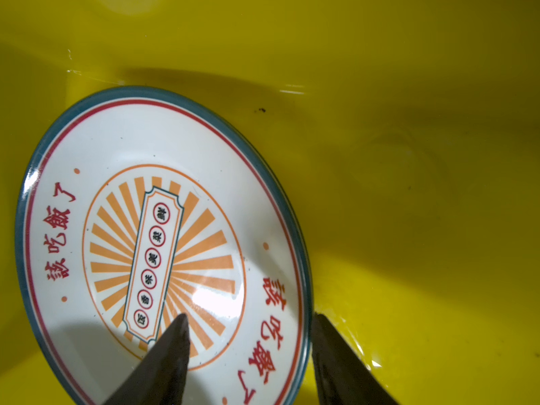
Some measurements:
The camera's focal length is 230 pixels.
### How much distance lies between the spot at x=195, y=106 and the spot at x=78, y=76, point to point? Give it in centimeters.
About 11 cm apart.

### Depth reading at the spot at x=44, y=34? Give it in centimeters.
12 cm from the camera.

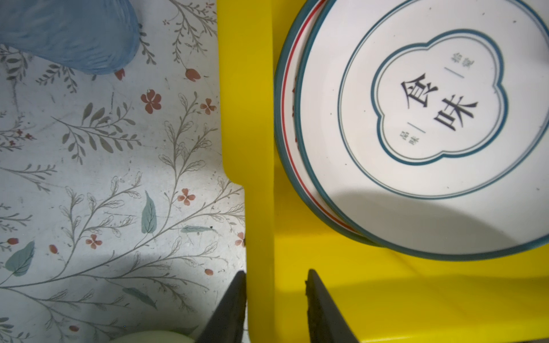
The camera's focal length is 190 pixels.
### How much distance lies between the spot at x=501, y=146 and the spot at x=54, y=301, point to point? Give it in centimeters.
About 37 cm apart.

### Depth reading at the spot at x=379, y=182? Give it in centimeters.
14 cm from the camera.

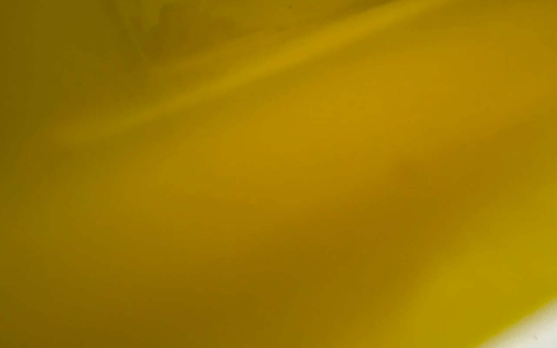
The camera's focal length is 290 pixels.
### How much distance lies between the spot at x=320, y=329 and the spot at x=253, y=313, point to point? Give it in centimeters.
About 3 cm apart.

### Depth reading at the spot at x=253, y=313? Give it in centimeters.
12 cm from the camera.

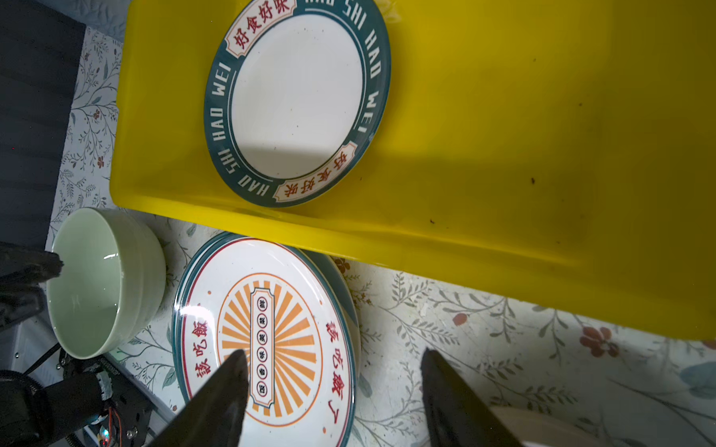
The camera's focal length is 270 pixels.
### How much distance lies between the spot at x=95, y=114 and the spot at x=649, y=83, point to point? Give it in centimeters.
About 64 cm apart.

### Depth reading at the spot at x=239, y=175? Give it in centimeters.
25 cm from the camera.

